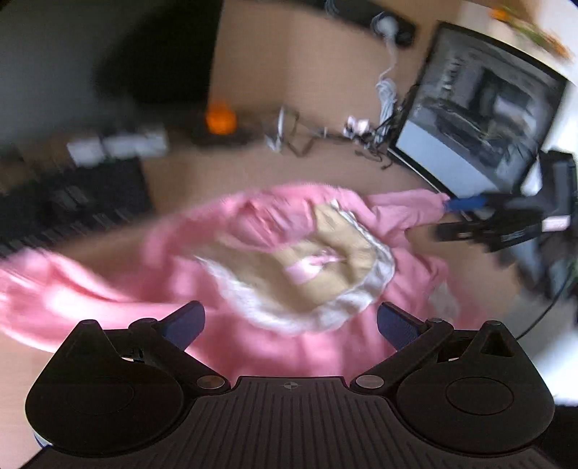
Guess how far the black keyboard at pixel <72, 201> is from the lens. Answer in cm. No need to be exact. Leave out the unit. 27
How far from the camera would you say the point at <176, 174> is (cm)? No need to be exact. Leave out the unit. 43
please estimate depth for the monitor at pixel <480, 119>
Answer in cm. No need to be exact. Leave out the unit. 45
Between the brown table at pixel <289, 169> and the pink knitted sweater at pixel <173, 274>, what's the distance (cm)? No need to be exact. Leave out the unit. 33
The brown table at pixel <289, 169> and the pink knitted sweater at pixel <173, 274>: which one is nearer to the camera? pink knitted sweater
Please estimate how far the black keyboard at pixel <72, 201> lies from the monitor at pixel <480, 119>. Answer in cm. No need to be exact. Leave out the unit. 78
